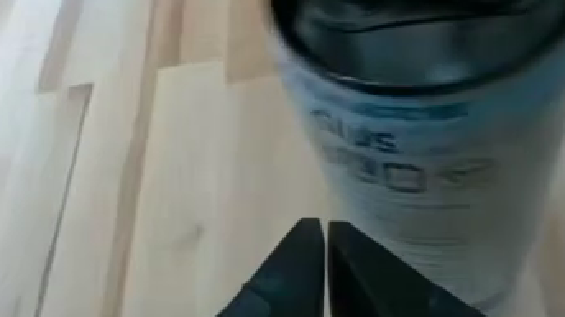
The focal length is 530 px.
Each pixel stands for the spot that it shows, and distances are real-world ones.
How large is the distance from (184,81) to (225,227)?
0.103m

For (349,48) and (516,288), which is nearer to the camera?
(349,48)

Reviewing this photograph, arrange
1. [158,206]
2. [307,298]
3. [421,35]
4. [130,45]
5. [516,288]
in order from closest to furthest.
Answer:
[307,298] < [421,35] < [516,288] < [158,206] < [130,45]

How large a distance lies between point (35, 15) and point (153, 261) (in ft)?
0.779

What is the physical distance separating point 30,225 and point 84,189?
0.035 m

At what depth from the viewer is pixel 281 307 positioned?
68mm

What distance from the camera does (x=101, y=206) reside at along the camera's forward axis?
0.278m

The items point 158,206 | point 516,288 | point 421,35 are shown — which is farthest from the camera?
point 158,206

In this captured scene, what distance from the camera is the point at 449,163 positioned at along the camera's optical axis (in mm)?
100

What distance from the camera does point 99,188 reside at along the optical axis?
0.285 meters

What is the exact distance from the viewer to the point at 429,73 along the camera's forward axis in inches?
3.44

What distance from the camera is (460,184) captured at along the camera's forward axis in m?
0.106

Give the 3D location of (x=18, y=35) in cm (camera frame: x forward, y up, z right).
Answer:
(37.9, 8.9, -19.1)

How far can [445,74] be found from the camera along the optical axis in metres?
0.087

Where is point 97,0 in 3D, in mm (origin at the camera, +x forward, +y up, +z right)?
(376, 113, -132)

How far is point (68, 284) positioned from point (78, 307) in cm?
1.4

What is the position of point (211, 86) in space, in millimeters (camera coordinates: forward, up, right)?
(304, 41, -41)

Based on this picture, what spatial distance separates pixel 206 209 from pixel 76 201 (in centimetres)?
7.8

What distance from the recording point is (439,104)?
0.088m

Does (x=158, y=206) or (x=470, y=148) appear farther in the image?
(x=158, y=206)

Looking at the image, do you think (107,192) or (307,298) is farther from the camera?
(107,192)

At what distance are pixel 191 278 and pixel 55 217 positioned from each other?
93 millimetres

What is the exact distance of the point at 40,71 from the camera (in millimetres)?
351
